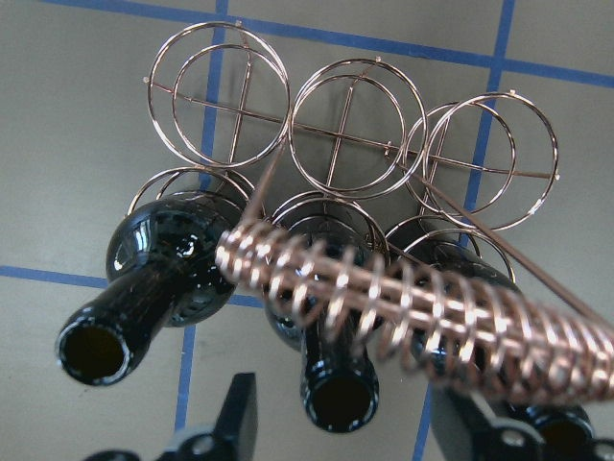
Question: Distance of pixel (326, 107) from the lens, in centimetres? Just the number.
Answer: 38.4

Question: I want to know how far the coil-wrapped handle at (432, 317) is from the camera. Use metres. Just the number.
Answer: 0.086

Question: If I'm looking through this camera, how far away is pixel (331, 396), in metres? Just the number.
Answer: 0.154

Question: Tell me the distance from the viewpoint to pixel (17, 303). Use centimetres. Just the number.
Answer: 41.0

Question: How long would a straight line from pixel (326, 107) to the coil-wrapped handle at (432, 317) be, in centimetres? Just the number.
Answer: 32.2

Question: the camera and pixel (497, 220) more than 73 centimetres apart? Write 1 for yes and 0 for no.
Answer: 0

